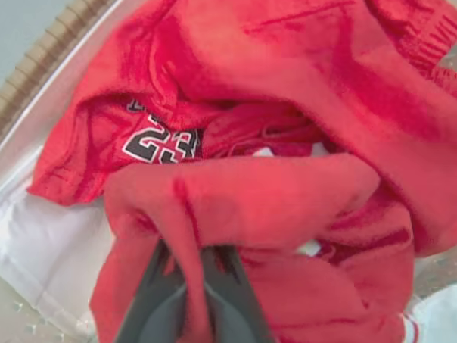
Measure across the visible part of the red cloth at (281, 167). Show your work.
Real size ≈ 19.1 cm
Edge pixels: (91, 63), (436, 252)
Size in the image = √((436 - 91)² + (252 - 63)²) = 393 px
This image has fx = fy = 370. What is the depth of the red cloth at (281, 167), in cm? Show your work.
Depth = focal length · real size / size in the image = 370 · 19.1 / 393 = 18.0 cm
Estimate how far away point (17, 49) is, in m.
0.320
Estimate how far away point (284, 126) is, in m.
0.182
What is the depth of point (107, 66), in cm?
16.9
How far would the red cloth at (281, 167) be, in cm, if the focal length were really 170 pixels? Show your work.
Depth = focal length · real size / size in the image = 170 · 19.1 / 393 = 8.3 cm
